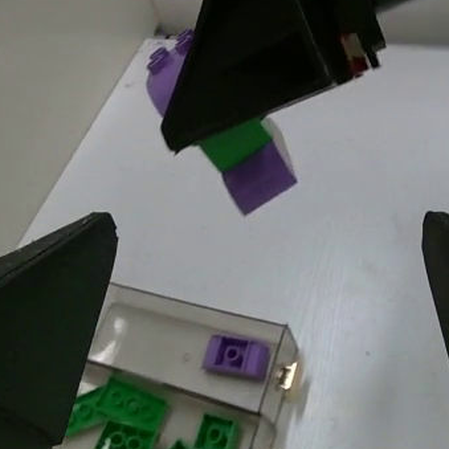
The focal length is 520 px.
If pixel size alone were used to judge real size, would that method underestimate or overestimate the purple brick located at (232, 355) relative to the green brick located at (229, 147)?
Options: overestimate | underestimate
underestimate
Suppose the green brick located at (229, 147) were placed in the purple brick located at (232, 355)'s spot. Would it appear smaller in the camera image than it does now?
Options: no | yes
yes
